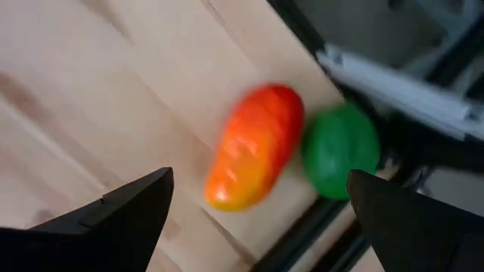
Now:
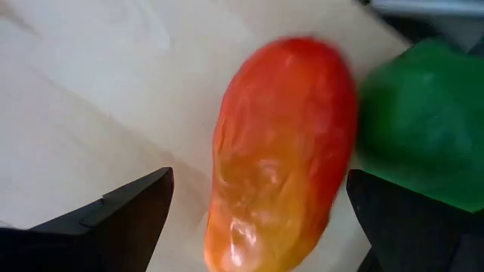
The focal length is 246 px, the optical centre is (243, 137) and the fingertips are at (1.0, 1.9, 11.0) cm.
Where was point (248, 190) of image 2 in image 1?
[238, 155]
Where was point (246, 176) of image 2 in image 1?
[239, 149]
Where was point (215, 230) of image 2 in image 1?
[215, 175]
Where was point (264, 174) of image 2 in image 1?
[249, 148]
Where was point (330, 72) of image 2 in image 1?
[294, 108]
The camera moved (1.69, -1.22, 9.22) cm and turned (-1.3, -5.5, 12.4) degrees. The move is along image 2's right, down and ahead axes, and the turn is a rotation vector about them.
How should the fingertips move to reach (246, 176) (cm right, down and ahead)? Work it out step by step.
Same point in image 1: (239, 149)
Lens distortion: small
Corrected for the turn = (239, 149) rotated by (1.3, 5.5, -12.4) degrees = (265, 142)
Parallax in y = 142 - 176 = -34 px
Pixels from centre = 142 - 137 = 5 px
Depth = (focal length × move down - pixels from centre × move ahead) / parallax = (246 × (-1.22) - 5 × 9.22) / (-34) = (-300.12 - 46.1) / (-34) = -346.22 / (-34) = 10.2 cm
Right of the camera = (x - centre x) × depth / focal length = (246 - 243) × 10.2 / 246 = 0.1 cm
Down from the camera = (y - centre y) × depth / focal length = (176 - 137) × 10.2 / 246 = 1.6 cm
From the fingertips = (right, down, depth) - fingertips = (0.1, 1.6, 10.2) - (1.0, 1.9, 11.0) = (-0.9, -0.3, -0.8) cm
Between the fingers? yes
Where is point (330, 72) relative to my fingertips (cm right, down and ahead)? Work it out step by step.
Same point in image 1: (294, 108)
Lens distortion: small
Corrected for the turn = (294, 108) rotated by (1.3, 5.5, -12.4) degrees = (311, 88)
Parallax in x = 311 - 330 = -19 px
Pixels from centre = 311 - 243 = 68 px
Depth = (focal length × move right - pixels from centre × move ahead) / parallax = (246 × 1.69 - 68 × 9.22) / (-19) = (415.74 - 626.96) / (-19) = -211.22 / (-19) = 11.1 cm
Right of the camera = (x - centre x) × depth / focal length = (330 - 243) × 11.1 / 246 = 3.9 cm
Down from the camera = (y - centre y) × depth / focal length = (72 - 137) × 11.1 / 246 = -2.9 cm
From the fingertips = (right, down, depth) - fingertips = (3.9, -2.9, 11.1) - (1.0, 1.9, 11.0) = (2.9, -4.8, 0.1) cm
Between the fingers? no
